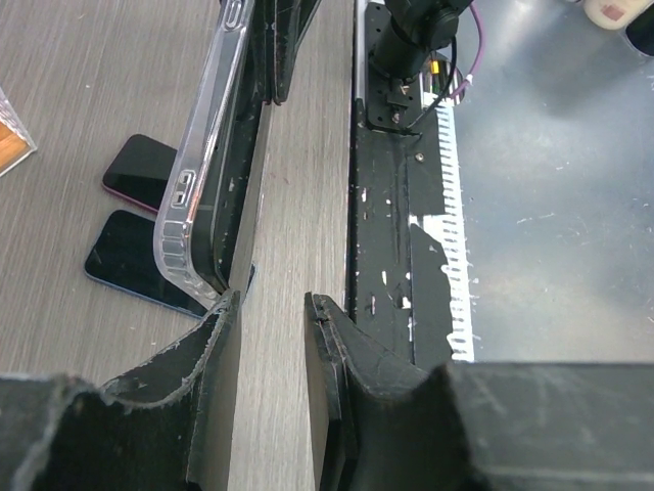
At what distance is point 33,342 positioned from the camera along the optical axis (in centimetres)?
34.7

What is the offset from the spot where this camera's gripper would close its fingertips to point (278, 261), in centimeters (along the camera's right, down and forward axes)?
(-3.2, -0.3, 29.0)

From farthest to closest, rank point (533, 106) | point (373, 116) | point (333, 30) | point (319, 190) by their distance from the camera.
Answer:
point (533, 106), point (333, 30), point (373, 116), point (319, 190)

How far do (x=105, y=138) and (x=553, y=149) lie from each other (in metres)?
0.547

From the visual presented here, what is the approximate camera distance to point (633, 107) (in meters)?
0.678

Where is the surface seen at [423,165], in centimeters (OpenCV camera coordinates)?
(11.2, -9.4, 53.1)

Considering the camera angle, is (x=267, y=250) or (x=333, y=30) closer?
(x=267, y=250)

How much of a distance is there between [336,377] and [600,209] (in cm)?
61.6

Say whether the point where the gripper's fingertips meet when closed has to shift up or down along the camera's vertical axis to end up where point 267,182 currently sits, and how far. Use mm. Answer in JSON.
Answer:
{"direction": "up", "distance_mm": 85}

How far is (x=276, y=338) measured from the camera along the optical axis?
0.411 metres

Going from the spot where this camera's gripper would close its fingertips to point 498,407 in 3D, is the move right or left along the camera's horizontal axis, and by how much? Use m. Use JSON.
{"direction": "right", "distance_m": 0.030}

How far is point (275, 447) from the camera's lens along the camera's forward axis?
14.86 inches

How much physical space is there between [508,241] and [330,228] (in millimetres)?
212

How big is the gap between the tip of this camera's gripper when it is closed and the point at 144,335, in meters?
0.277

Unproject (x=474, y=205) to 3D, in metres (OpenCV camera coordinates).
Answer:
(0.170, -0.047, 0.532)

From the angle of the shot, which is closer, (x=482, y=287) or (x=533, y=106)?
(x=482, y=287)

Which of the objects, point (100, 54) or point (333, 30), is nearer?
point (100, 54)

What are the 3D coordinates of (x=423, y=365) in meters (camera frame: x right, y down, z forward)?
(0.093, 0.117, 0.441)

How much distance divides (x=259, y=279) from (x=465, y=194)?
268mm

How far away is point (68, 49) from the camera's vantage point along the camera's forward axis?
452 millimetres

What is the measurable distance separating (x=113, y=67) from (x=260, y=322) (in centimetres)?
32.0

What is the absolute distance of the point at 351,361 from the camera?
0.284 feet

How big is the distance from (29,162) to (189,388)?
1.426 feet

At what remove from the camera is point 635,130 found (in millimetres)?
662

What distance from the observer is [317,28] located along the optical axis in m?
0.565

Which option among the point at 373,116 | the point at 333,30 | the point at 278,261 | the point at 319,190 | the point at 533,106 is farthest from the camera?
the point at 533,106

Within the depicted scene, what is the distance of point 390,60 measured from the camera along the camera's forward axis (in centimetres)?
53.1
